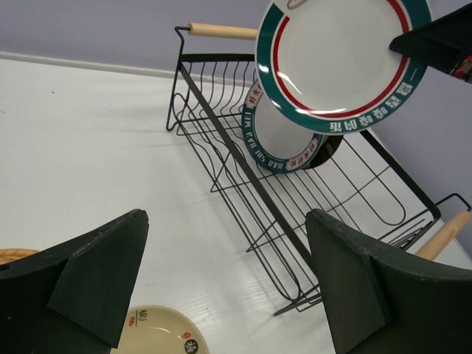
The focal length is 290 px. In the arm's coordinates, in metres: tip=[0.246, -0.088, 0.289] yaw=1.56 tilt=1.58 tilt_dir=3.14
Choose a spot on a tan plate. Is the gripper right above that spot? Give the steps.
Tan plate: pixel (155, 330)
Spot straight below the gripper: (152, 330)
Offset right in the image ~ 0.004 m
Offset up in the image ~ 0.000 m
Image right, in the arm's axes = (cos(yaw), sin(yaw)) = (cos(1.56), sin(1.56)) = (0.011, 1.000)
Image up, in the arm's axes = (-sin(yaw), cos(yaw)) = (-1.000, 0.011)
Move = offset right * image right + offset up * image up = 0.004 * (0.011, 1.000) + 0.000 * (-1.000, 0.011) = (0.000, 0.004) m
Target = tip + move = (0.246, -0.088) + (0.000, 0.004) = (0.246, -0.084) m
Length of the move = sqrt(0.000**2 + 0.004**2) = 0.004 m
Lined up (within 0.02 m)? 0.004 < 0.02, so yes
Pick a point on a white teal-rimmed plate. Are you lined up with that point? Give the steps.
White teal-rimmed plate: pixel (332, 75)
Spot straight below the gripper: (152, 330)
Offset right in the image ~ 0.150 m
Offset up in the image ~ 0.267 m
Image right, in the arm's axes = (cos(yaw), sin(yaw)) = (cos(1.56), sin(1.56)) = (0.011, 1.000)
Image up, in the arm's axes = (-sin(yaw), cos(yaw)) = (-1.000, 0.011)
Move = offset right * image right + offset up * image up = 0.150 * (0.011, 1.000) + 0.267 * (-1.000, 0.011) = (-0.265, 0.153) m
Target = tip + move = (0.246, -0.088) + (-0.265, 0.153) = (-0.019, 0.065) m
Length of the move = sqrt((-0.265)**2 + 0.153**2) = 0.306 m
Lined up (within 0.02 m)? 0.306 >= 0.02, so no
